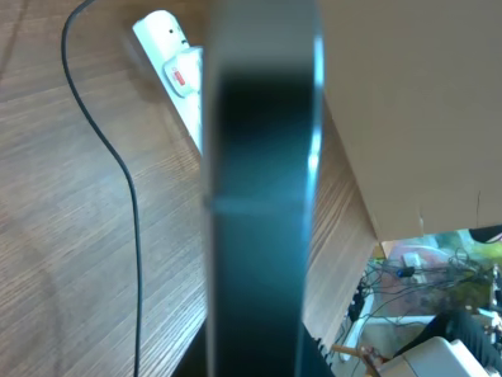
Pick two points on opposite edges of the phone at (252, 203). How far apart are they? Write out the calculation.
True size ≈ 1.2 cm
Edges: (209, 203), (311, 205)
Apparent size = √((311 − 209)² + (205 − 203)²) = 102 px
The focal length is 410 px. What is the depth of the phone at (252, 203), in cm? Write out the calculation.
Distance = focal length × true size ÷ apparent size = 410 × 1.2 ÷ 102 = 4.8 cm
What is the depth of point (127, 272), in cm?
42.7
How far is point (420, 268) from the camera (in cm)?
250.8
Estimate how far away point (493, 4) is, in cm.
68.3
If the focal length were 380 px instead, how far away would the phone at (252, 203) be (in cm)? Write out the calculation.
Distance = focal length × true size ÷ apparent size = 380 × 1.2 ÷ 102 = 4.5 cm
